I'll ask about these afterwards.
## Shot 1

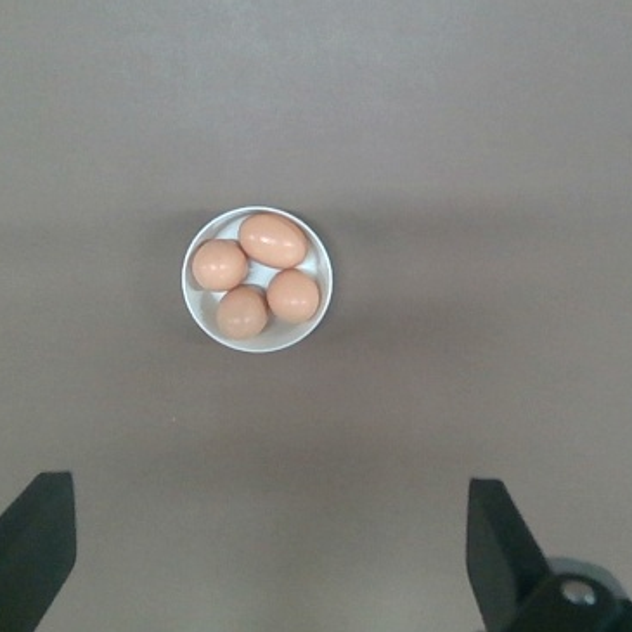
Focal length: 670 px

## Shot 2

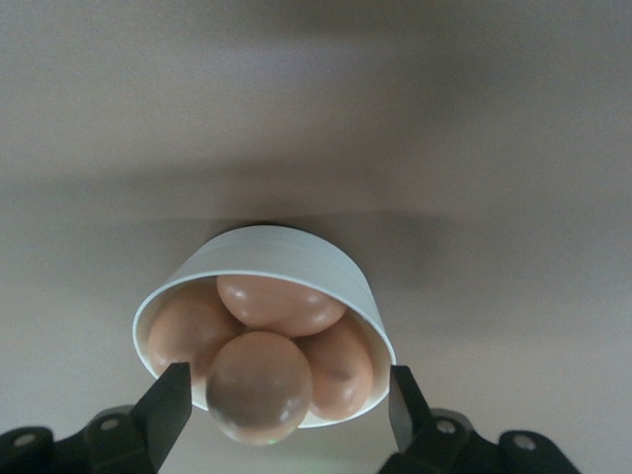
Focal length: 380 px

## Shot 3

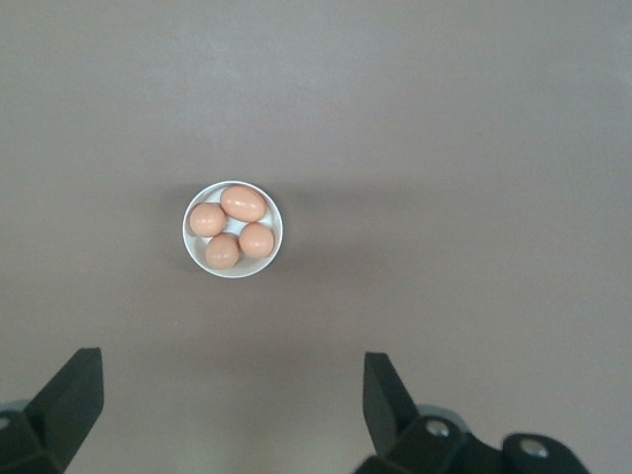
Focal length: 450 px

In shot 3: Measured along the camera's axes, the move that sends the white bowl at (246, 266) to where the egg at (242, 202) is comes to 0.4 cm to the left, 7.9 cm up and 2.6 cm back.
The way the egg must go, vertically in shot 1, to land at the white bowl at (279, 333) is down.
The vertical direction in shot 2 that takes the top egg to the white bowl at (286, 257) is up.
